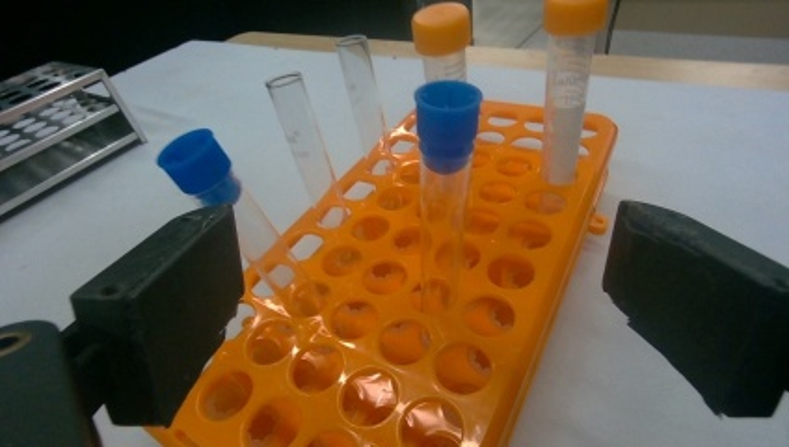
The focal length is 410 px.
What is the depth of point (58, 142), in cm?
35.0
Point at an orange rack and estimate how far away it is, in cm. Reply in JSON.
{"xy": [382, 371], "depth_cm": 13.5}
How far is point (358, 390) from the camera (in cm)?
13.4
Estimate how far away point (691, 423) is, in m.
0.158
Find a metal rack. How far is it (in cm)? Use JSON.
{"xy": [67, 121], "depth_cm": 34.8}
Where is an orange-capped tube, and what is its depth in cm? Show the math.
Pixel: (441, 19)
Endpoints: (416, 42), (470, 40)
Apparent span = √((470 - 416)² + (42 - 40)²) = 54 px
Real span ≈ 1.9 cm
Distance from the camera = focal length · real span / apparent span = 410 · 1.9 / 54 = 14.4 cm
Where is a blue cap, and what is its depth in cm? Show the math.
Pixel: (447, 97)
Endpoints: (448, 81), (448, 172)
Apparent span = 172 - 81 = 91 px
Real span ≈ 2.3 cm
Distance from the camera = focal length · real span / apparent span = 410 · 2.3 / 91 = 10.4 cm
